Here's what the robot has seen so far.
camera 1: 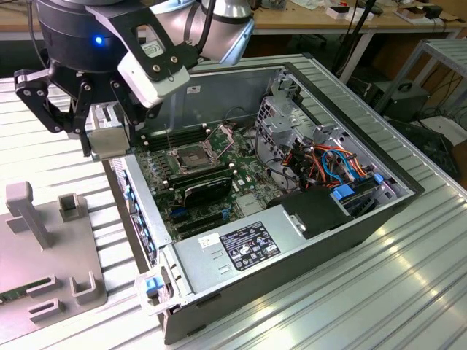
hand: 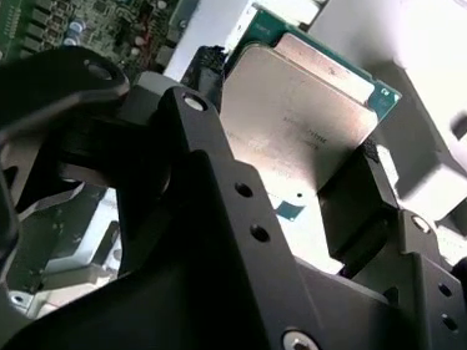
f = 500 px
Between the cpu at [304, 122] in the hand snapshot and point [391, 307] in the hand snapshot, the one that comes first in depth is point [391, 307] in the hand snapshot.
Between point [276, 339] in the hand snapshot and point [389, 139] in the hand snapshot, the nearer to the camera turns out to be point [276, 339] in the hand snapshot.
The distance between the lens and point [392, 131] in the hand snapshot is 310 mm.
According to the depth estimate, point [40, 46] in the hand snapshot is 344 mm from the camera.
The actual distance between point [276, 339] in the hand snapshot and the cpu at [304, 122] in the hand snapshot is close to 88 mm.
